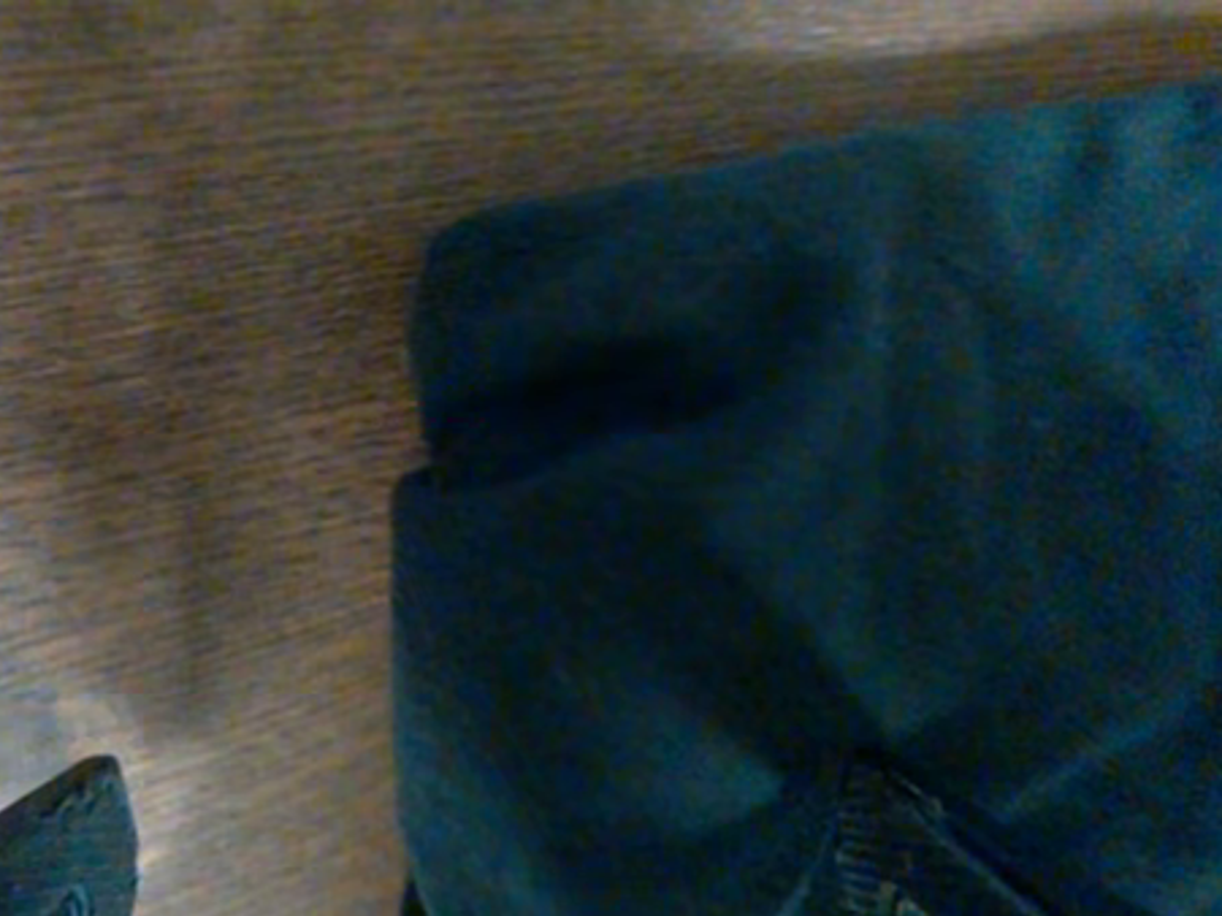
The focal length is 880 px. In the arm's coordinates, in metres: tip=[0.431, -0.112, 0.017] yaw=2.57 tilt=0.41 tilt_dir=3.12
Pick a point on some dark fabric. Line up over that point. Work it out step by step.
Dark fabric: at (884, 486)
Spot straight below the gripper: (413, 688)
Offset right in the image ≈ 0.069 m
Offset up in the image ≈ 0.025 m
Image right, in the arm's axes = (cos(yaw), sin(yaw)) = (cos(2.57), sin(2.57)) = (-0.841, 0.541)
Image up, in the arm's axes = (-sin(yaw), cos(yaw)) = (-0.541, -0.841)
Move = offset right · image right + offset up · image up = 0.069 · (-0.841, 0.541) + 0.025 · (-0.541, -0.841) = (-0.072, 0.016) m
Goal = tip + move = (0.431, -0.112) + (-0.072, 0.016) = (0.359, -0.096) m
Length of the move = √((-0.072)² + 0.016²) = 0.074 m
Lined up already (within 0.02 m)? 0.074 ≥ 0.02, so no
